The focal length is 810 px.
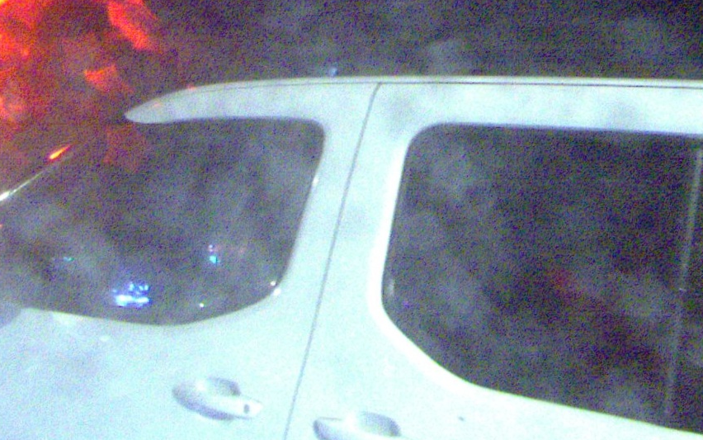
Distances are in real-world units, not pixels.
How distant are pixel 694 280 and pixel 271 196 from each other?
1007 mm

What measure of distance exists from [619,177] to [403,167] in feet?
1.40

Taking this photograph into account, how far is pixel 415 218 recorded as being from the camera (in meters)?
1.73

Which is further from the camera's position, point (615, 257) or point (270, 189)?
point (270, 189)

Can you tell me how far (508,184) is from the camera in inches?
65.1

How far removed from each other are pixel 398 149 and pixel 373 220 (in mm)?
154

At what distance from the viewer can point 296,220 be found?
6.87ft

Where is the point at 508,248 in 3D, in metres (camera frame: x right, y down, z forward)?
(0.31, 0.05, 1.62)

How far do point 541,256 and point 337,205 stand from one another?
1.49ft

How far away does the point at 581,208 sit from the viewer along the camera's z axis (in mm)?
1569

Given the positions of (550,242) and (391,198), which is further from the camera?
(391,198)

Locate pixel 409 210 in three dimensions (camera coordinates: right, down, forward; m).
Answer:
(0.12, -0.02, 1.72)

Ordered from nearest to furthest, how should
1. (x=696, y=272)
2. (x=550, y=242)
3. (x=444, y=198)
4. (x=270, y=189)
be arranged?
(x=696, y=272)
(x=550, y=242)
(x=444, y=198)
(x=270, y=189)

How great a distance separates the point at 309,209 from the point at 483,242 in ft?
1.73

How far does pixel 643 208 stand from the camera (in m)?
1.53

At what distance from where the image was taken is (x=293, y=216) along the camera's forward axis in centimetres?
210

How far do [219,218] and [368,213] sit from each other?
40cm

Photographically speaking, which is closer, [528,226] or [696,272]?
[696,272]

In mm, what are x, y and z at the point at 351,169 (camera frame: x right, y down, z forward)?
(-1, -112, 1830)

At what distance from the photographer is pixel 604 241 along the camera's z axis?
1.52 m

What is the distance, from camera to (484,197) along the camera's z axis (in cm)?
168

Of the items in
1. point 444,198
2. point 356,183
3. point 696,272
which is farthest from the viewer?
point 356,183

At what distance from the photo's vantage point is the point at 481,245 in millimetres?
1631
